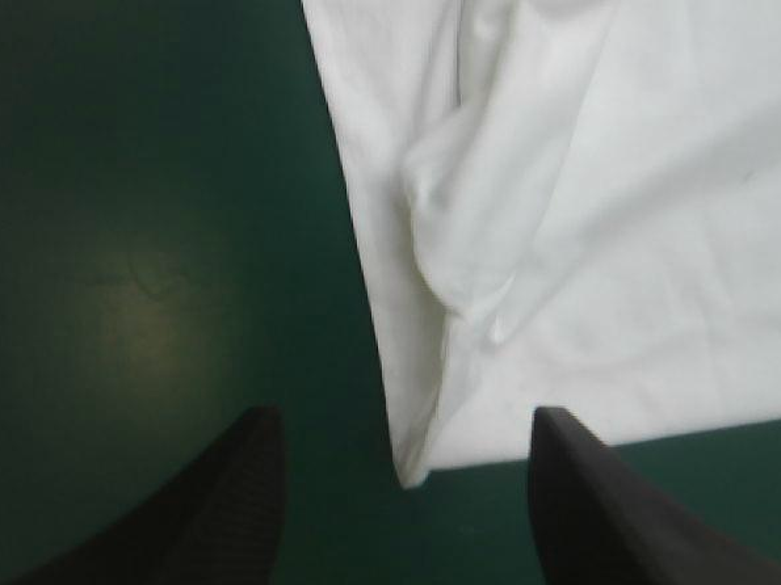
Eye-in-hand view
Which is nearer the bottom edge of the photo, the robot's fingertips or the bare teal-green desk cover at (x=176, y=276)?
The robot's fingertips are nearer the bottom of the photo than the bare teal-green desk cover at (x=176, y=276).
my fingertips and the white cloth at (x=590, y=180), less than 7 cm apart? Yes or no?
no
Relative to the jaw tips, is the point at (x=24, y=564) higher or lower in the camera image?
In the camera image, the point at (x=24, y=564) appears lower than the jaw tips.
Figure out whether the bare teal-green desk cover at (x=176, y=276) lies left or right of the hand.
I'd say left.
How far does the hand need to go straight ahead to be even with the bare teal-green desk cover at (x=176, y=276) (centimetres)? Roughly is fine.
The bare teal-green desk cover at (x=176, y=276): 13 cm.
